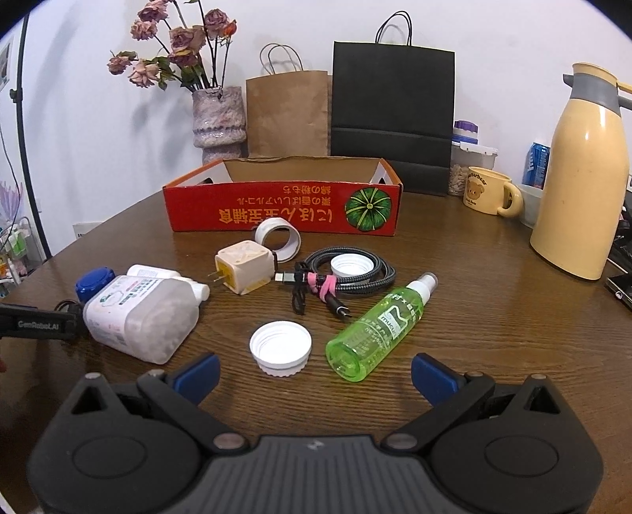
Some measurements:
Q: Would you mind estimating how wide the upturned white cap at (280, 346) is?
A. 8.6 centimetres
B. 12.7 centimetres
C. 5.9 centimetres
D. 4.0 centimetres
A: D.
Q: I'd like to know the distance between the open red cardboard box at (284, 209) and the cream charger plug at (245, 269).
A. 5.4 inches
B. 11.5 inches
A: A.
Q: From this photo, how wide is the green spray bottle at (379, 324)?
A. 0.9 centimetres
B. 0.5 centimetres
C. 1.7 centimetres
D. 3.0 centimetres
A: D.
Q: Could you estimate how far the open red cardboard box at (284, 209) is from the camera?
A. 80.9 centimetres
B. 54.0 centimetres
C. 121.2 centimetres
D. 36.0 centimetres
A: D.
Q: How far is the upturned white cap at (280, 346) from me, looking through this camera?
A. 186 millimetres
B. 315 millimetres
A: A.
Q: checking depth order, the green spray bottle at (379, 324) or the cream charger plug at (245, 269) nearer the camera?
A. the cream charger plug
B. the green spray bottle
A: B.
